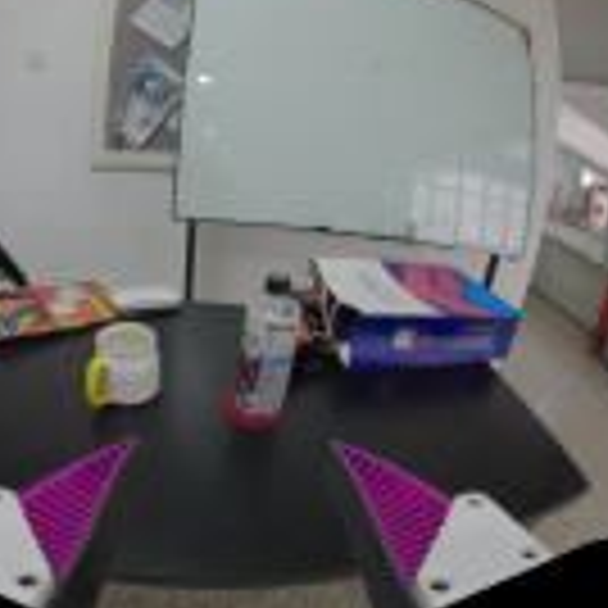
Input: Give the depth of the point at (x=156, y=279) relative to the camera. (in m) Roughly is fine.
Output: about 1.50 meters
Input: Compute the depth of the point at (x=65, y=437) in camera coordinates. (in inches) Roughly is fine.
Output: about 16 inches
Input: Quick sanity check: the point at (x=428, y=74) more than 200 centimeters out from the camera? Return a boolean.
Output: false
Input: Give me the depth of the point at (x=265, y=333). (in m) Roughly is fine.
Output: about 0.46 meters
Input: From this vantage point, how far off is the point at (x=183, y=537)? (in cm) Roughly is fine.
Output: about 32 centimeters
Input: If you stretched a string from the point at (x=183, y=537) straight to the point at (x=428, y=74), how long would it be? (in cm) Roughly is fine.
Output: about 126 centimeters
